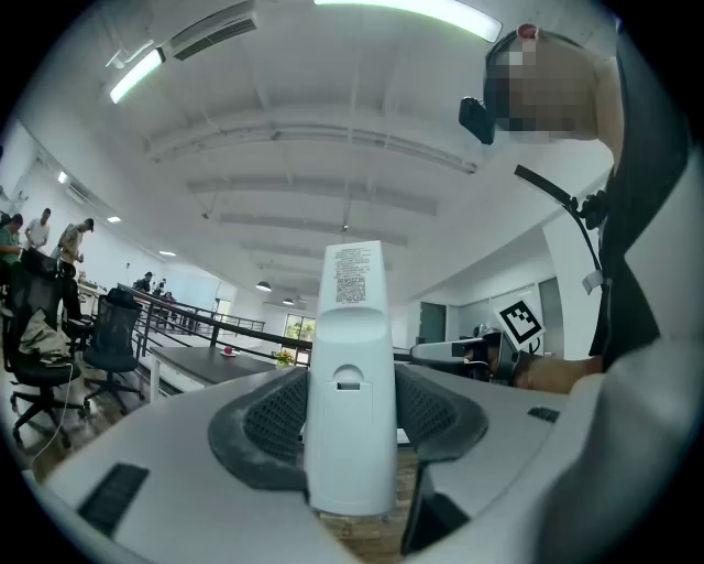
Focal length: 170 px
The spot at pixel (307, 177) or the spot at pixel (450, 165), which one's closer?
The spot at pixel (450, 165) is the nearer one.
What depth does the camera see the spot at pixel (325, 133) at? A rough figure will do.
About 1.8 meters from the camera.
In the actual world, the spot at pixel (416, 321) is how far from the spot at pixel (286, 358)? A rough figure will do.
Estimated: 4.0 meters.
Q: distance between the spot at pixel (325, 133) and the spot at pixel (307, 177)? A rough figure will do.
Somewhere around 1.1 meters.
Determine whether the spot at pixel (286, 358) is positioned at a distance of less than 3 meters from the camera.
Yes.
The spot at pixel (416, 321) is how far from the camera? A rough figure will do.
Estimated at 4.5 meters.
